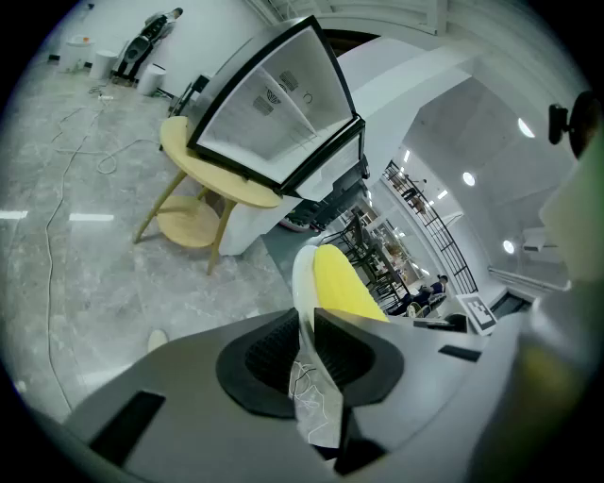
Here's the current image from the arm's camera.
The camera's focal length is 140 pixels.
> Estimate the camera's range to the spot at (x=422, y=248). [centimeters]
466
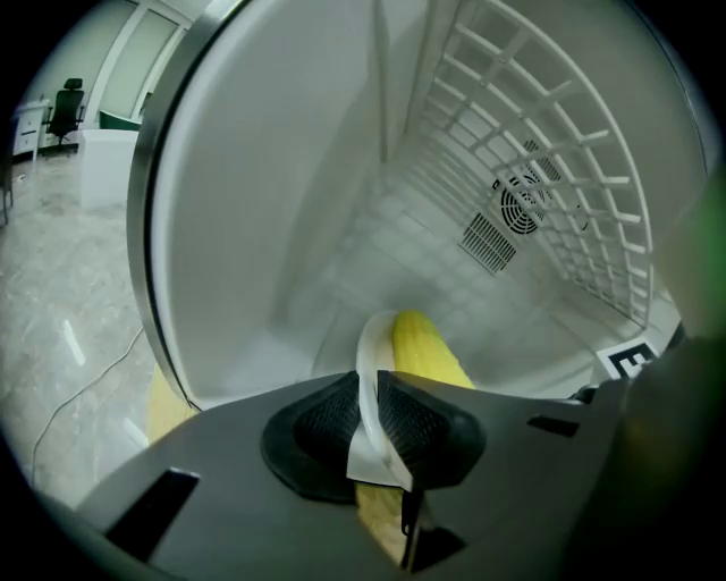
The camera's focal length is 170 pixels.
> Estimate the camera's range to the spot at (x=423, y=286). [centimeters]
24
